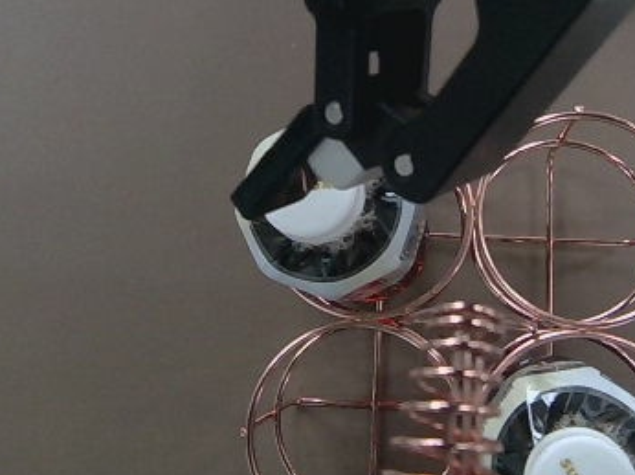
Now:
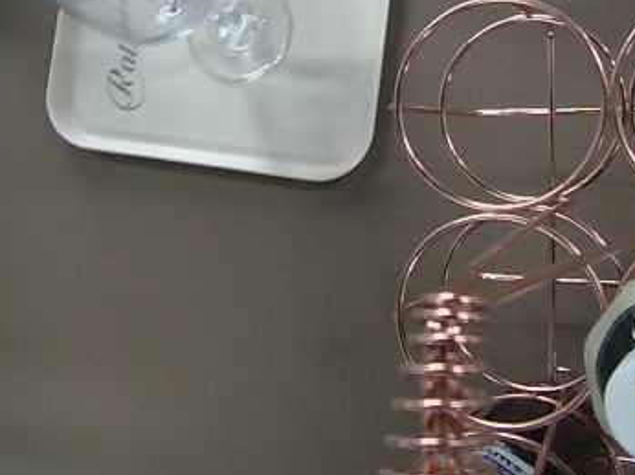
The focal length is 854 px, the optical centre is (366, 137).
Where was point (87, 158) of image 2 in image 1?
out of view
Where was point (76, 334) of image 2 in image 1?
out of view
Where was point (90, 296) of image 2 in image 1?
out of view
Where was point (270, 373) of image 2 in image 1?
out of view
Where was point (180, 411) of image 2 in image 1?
out of view
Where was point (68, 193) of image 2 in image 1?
out of view
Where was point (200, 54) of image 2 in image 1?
out of view
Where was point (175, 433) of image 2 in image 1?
out of view
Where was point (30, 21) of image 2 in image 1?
out of view
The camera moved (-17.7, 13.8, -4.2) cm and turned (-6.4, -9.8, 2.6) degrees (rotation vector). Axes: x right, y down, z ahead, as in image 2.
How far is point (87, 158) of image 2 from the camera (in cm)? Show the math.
Match in image 1: out of view, so can't triangulate
Depth by eye ≈ 56.6 cm
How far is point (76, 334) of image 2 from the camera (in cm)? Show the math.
Match in image 1: out of view, so can't triangulate
Depth by eye ≈ 55.7 cm
